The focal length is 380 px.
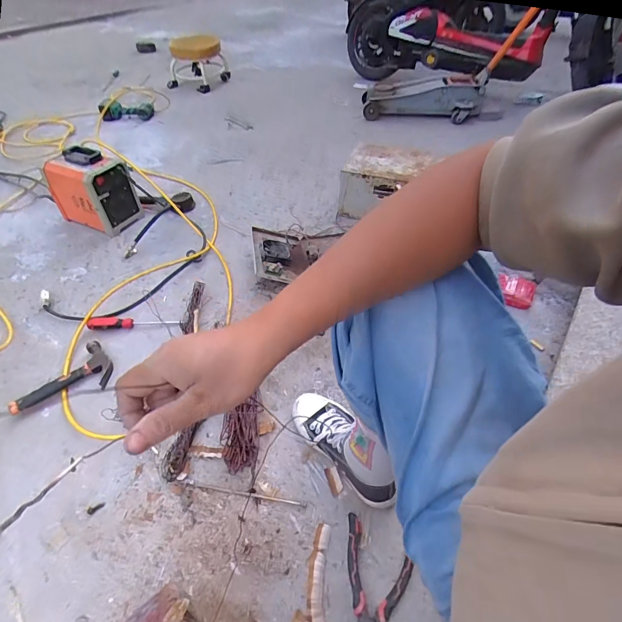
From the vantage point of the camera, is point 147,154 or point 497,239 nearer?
point 497,239

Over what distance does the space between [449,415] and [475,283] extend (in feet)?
0.415

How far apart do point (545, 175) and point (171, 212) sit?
1.152 m

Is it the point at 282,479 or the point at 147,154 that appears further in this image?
the point at 147,154

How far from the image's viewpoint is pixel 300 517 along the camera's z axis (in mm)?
654

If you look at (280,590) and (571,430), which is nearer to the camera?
(571,430)

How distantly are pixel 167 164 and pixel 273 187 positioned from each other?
446 millimetres

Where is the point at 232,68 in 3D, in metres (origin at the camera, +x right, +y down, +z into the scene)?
(-0.410, -1.277, 1.990)

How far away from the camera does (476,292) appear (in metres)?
0.352

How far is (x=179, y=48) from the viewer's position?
1740 millimetres

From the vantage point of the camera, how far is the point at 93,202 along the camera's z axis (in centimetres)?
109.3

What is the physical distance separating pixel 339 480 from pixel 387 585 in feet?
0.558

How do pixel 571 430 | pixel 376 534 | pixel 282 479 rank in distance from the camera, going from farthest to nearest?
pixel 282 479 > pixel 376 534 > pixel 571 430

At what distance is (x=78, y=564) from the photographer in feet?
1.979

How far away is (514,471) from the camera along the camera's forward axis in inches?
7.20

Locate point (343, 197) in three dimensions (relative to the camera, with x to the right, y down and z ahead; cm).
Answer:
(10.5, -36.7, 122.9)

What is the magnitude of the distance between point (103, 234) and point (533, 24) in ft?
5.453

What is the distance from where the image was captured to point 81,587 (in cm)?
58.2

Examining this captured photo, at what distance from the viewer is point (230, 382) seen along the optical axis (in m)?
0.276

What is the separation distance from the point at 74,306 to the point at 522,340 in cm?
102.8

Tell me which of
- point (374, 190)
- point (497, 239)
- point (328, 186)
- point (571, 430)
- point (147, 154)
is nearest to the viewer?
point (571, 430)

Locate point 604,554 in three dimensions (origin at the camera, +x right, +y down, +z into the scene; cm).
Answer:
(10.8, 9.0, 13.9)

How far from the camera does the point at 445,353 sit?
0.345 m
